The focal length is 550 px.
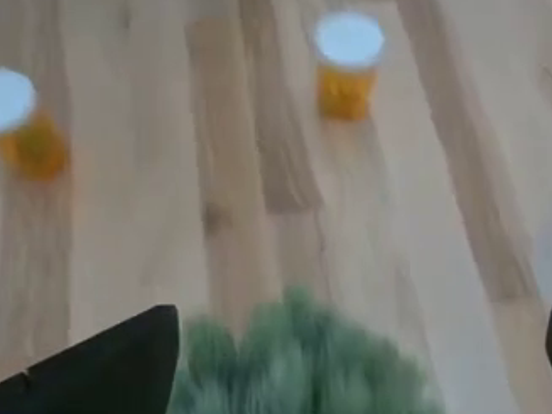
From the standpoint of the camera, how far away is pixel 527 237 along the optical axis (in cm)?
35.9

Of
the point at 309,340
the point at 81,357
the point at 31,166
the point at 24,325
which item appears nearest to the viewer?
the point at 81,357

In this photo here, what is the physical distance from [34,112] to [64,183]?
60 millimetres

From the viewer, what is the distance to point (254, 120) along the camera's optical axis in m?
0.410

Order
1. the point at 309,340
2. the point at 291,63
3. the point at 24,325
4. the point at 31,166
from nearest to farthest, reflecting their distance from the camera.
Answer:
the point at 309,340, the point at 24,325, the point at 31,166, the point at 291,63

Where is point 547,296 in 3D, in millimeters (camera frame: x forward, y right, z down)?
(340, 176, 58)

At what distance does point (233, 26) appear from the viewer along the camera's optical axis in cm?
45.2

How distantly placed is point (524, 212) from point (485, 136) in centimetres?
6.5

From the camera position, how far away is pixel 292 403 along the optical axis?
198mm

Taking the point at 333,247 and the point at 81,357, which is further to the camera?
the point at 333,247

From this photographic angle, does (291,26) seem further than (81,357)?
Yes

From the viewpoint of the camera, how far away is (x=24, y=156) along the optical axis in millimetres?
378

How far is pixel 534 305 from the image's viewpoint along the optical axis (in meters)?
0.339

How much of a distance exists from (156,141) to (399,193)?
0.178m

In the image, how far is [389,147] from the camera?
1.294 feet

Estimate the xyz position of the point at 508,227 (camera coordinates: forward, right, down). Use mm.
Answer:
(363, 159, 14)

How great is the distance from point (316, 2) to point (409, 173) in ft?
0.574

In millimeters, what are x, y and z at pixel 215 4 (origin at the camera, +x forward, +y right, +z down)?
(464, -49, -167)

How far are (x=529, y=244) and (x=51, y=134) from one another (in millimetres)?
329

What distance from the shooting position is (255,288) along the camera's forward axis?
0.353 meters

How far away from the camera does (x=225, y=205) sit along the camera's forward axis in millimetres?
379

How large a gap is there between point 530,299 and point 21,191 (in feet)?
1.153

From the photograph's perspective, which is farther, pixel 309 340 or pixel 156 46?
pixel 156 46
